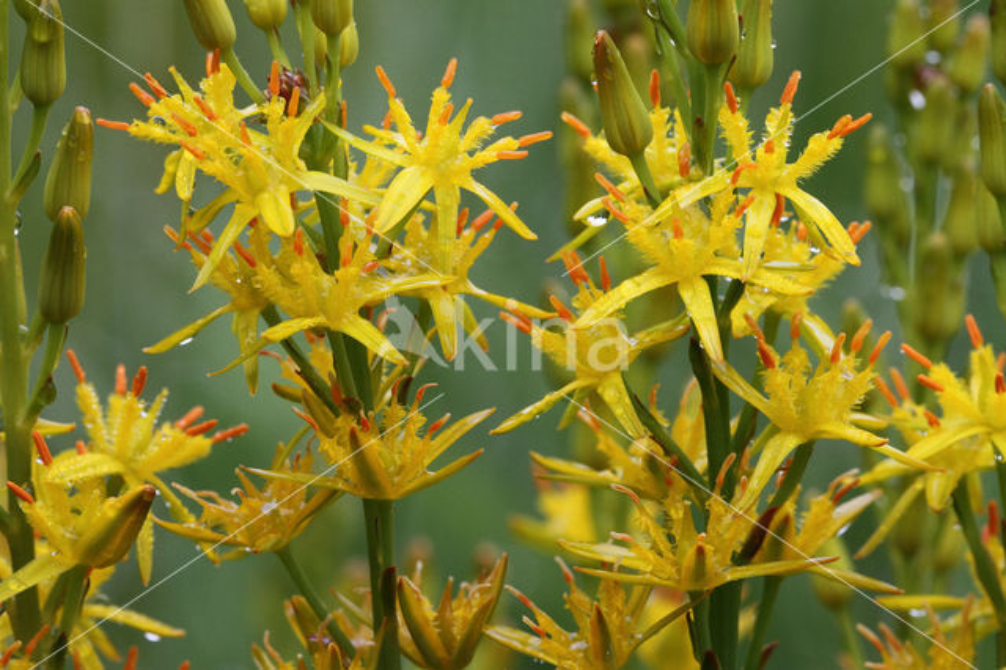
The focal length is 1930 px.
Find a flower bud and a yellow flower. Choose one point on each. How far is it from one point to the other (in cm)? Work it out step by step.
Flower bud: at (620, 101), depth: about 11.8 cm
Yellow flower: at (234, 153), depth: about 12.2 cm
Offset in the image plane: about 2.4 cm
Depth offset = 12.2 - 11.8 = 0.4 cm
Total distance = sqrt(offset in the image plane^2 + depth offset^2) = sqrt(2.4^2 + 0.4^2) = 2.4 cm
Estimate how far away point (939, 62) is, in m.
0.159
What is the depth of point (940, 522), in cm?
14.9
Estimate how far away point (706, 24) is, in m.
0.117
